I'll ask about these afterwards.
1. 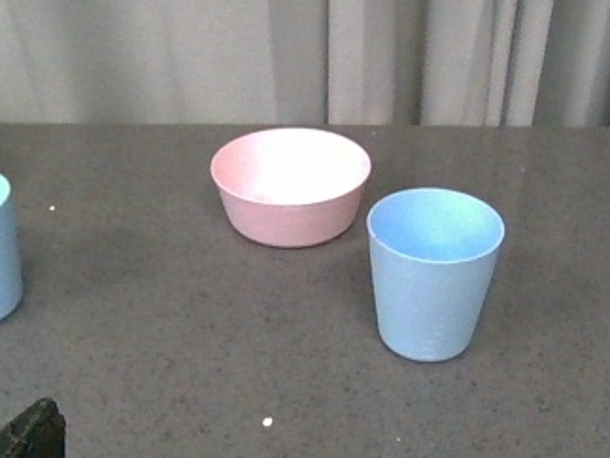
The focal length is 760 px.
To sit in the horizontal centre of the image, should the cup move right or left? left
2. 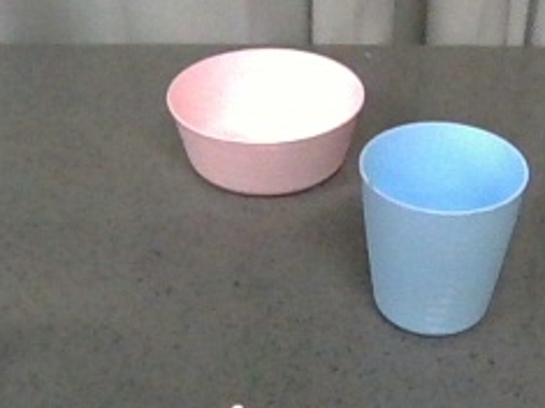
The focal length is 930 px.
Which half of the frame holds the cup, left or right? right
